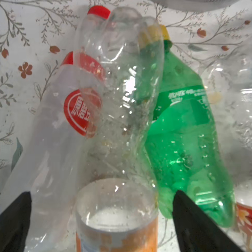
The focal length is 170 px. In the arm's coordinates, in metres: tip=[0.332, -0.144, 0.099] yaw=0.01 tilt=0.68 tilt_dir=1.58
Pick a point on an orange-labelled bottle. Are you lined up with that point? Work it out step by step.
Orange-labelled bottle: pixel (117, 228)
Going straight down, the gripper lands at: (99, 174)
Gap right in the image ≈ 0.011 m
Gap up in the image ≈ -0.018 m
Image right, in the arm's axes = (cos(yaw), sin(yaw)) = (cos(0.01), sin(0.01)) = (1.000, 0.010)
Image up, in the arm's axes = (-sin(yaw), cos(yaw)) = (-0.010, 1.000)
Move = gap right · image right + gap up · image up = 0.011 · (1.000, 0.010) + (-0.018) · (-0.010, 1.000) = (0.011, -0.018) m
Target = tip + move = (0.332, -0.144) + (0.011, -0.018) = (0.343, -0.162) m
Distance to move = √(0.011² + (-0.018)²) = 0.021 m
Lined up (within 0.02 m)? 0.021 ≥ 0.02, so no
